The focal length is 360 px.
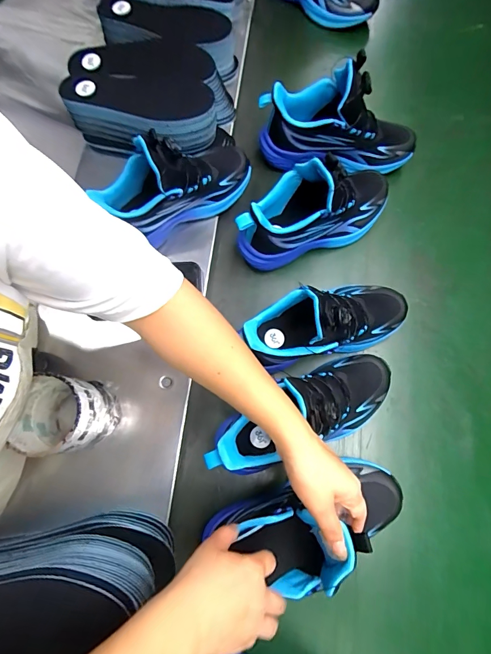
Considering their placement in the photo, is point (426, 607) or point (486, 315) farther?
point (486, 315)

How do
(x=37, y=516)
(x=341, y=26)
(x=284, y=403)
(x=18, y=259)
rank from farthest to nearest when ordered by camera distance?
(x=341, y=26) > (x=37, y=516) > (x=284, y=403) > (x=18, y=259)

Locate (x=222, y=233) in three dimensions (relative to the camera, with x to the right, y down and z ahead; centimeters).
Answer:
(-3.7, -14.9, 57.3)

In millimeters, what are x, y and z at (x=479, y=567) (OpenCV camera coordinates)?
(298, 306, 456)

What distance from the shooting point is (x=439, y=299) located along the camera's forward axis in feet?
1.782

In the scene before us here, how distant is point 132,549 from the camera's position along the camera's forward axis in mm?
397

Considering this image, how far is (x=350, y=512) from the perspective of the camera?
0.336 metres

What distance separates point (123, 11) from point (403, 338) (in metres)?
0.667

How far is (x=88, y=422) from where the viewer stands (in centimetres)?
38.5

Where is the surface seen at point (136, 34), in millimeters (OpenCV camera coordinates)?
(-171, -459, 563)

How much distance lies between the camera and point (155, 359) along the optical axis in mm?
651

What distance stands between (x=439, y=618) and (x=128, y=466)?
47.5 cm

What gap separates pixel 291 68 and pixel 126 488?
848 mm

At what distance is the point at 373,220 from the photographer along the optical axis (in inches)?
21.82

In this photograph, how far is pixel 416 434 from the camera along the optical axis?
500 millimetres

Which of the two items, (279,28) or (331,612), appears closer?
(331,612)

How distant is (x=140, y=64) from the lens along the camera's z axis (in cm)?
56.3

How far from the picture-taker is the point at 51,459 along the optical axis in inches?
19.37

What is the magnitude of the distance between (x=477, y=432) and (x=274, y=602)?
1.188ft

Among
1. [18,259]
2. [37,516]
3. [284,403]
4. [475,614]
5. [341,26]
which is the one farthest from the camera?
[341,26]

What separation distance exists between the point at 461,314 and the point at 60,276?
530mm

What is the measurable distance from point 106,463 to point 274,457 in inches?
12.40
